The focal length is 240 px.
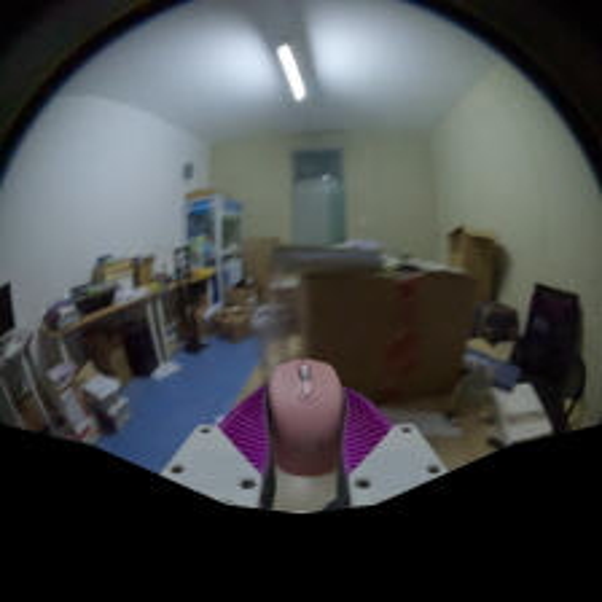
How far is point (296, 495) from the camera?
276mm

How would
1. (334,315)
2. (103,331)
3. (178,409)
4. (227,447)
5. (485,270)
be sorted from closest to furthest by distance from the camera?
(227,447), (334,315), (178,409), (103,331), (485,270)

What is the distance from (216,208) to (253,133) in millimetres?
1867

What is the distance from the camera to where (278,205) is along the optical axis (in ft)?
12.412

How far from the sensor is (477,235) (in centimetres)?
155.4

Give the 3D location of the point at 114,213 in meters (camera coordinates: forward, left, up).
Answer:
(1.795, 2.047, 0.948)

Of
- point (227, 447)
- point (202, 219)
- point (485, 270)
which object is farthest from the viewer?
point (202, 219)

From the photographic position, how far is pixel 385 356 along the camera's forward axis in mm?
470

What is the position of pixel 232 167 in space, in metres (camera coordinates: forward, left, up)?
(3.746, 1.284, 2.464)

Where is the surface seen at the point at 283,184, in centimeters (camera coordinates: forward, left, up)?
(370.3, 30.9, 200.3)

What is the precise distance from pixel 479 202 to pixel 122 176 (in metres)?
4.137

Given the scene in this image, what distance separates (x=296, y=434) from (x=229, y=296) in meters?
3.227

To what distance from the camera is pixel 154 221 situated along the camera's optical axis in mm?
2542

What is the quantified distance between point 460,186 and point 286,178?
9.279 feet

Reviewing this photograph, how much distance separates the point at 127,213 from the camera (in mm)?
2011

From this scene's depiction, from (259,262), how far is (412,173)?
10.063 feet

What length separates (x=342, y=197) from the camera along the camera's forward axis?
3.623 meters

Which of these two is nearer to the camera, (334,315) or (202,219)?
(334,315)

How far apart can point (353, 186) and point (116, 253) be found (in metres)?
3.613

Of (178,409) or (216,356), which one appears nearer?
(178,409)

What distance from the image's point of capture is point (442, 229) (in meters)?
3.299

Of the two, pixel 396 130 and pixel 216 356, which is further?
pixel 396 130

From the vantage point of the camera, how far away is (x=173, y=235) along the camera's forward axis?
2987 mm
